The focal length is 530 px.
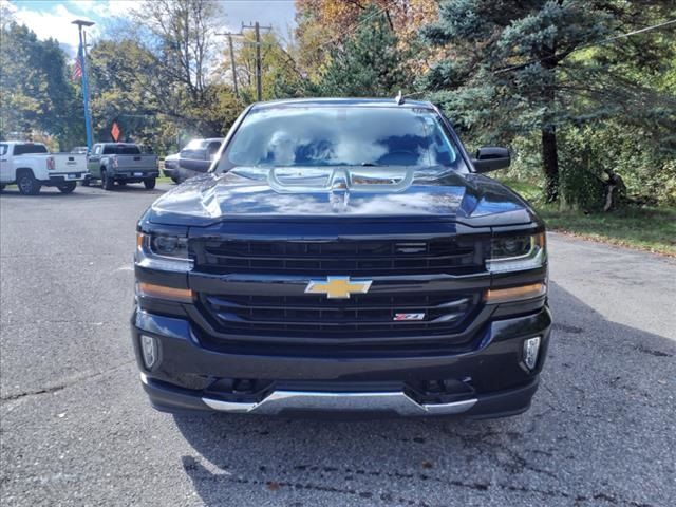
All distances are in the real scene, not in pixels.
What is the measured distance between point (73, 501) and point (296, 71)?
3739 centimetres

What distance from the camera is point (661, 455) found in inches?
104

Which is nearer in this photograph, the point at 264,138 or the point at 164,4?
the point at 264,138

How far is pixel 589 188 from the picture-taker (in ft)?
39.7

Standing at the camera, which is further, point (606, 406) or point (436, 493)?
point (606, 406)

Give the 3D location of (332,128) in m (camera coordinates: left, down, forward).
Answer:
(0.04, -0.91, 3.84)

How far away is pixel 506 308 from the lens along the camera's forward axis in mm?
2334

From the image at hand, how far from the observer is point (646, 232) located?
379 inches

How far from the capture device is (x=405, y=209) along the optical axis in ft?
7.68

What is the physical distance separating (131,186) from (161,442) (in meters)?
23.2

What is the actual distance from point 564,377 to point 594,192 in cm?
985

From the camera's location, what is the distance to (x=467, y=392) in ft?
7.63

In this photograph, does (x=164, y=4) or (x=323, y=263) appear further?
(x=164, y=4)

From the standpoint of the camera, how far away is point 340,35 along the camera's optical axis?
30.3m

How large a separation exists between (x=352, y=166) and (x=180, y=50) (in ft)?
120

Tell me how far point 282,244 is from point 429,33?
432 inches

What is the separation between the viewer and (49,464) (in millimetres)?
2609

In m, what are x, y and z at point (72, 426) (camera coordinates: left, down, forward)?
(1.50, 0.97, 2.97)

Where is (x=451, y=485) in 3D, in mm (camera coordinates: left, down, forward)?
(-525, 1073, 2438)

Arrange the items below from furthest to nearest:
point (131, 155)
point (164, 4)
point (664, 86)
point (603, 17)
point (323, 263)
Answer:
point (164, 4) > point (131, 155) > point (664, 86) > point (603, 17) > point (323, 263)

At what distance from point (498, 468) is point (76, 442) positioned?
2.18 meters

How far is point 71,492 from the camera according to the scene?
7.84 feet

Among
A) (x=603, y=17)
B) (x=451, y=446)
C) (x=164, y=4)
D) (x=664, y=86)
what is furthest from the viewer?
(x=164, y=4)
